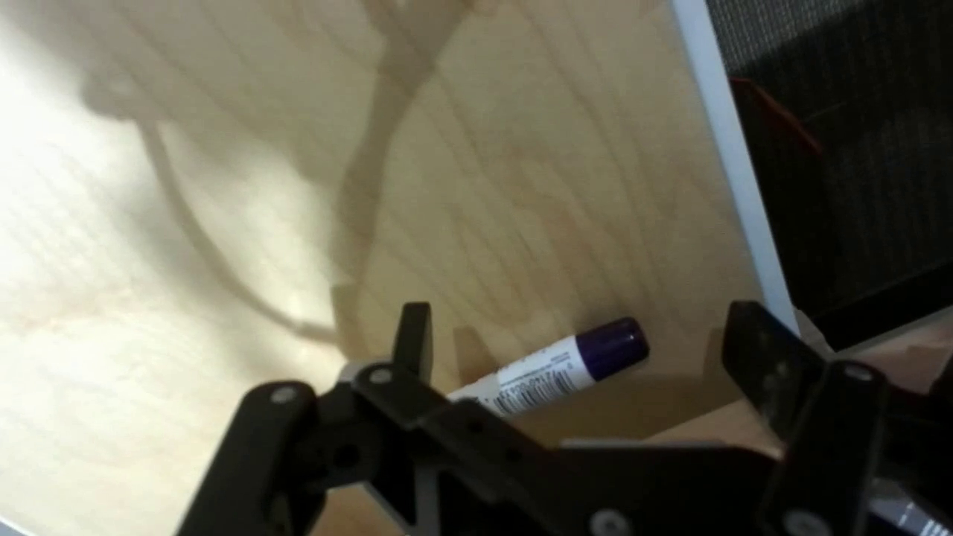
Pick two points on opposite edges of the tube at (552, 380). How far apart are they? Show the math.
True span ≈ 1.8 cm
Edges: (540, 350), (560, 397)
Span in the image = √((560 − 540)² + (397 − 350)²) = 51 px
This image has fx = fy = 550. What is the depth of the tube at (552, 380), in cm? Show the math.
Distance = focal length × true span ÷ span in the image = 550 × 1.8 ÷ 51 = 19.4 cm
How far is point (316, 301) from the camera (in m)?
0.190
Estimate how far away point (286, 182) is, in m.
0.166
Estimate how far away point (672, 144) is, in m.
0.165
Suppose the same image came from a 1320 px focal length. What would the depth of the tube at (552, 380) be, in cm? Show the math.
Distance = focal length × true span ÷ span in the image = 1320 × 1.8 ÷ 51 = 46.6 cm
